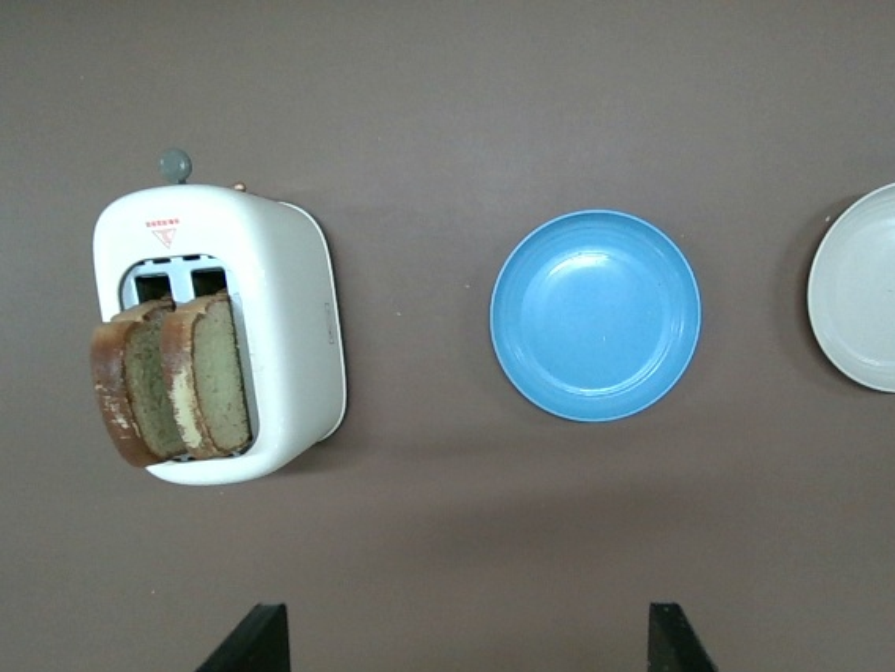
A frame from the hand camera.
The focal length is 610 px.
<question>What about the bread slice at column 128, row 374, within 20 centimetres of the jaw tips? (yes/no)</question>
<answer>No</answer>
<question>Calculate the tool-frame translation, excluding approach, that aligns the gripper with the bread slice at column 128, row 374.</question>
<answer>23.2 centimetres left, 4.9 centimetres up</answer>
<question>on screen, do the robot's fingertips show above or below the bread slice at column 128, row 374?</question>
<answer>Below</answer>
